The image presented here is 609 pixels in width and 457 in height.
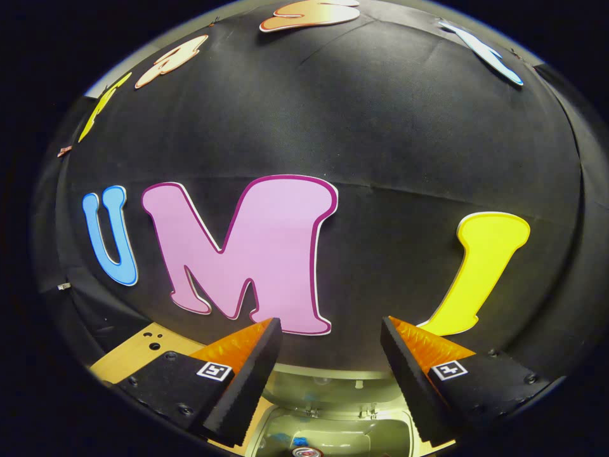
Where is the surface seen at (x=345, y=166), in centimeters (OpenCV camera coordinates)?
(4.5, -8.1, 22.1)

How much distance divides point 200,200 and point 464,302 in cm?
45.7

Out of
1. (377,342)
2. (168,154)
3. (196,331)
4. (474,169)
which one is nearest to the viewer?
(474,169)

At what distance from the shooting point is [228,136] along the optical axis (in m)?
0.24

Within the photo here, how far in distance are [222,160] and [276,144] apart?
0.08m

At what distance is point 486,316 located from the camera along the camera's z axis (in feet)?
0.80

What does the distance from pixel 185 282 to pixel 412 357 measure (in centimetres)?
39.7

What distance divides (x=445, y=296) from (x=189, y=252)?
1.390 feet

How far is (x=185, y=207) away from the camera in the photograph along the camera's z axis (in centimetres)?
27.8

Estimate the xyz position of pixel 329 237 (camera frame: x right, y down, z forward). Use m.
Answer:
(0.031, 0.012, 0.250)

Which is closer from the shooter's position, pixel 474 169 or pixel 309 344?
pixel 474 169

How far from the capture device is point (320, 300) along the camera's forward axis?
0.29 m

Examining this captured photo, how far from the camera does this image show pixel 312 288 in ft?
0.92

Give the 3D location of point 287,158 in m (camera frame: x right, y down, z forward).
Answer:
(-0.022, -0.095, 0.233)

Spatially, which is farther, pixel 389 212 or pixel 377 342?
pixel 377 342

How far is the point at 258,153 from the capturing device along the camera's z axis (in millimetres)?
237

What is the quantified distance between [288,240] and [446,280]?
0.778 feet

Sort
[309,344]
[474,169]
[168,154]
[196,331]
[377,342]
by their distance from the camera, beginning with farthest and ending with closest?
[196,331], [309,344], [377,342], [168,154], [474,169]

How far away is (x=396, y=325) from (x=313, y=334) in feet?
0.82

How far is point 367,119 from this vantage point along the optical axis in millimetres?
199

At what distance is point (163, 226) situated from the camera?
300 millimetres

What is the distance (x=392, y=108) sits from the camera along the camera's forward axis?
0.19 m

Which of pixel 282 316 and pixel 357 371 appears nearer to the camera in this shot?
pixel 282 316
